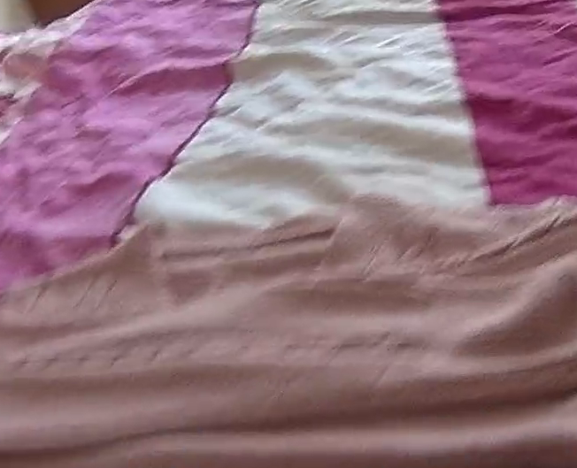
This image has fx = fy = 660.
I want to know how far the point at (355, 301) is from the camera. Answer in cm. around 32.4 cm
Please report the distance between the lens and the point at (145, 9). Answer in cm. around 127.4 cm
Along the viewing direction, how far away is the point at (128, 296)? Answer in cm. around 42.7 cm
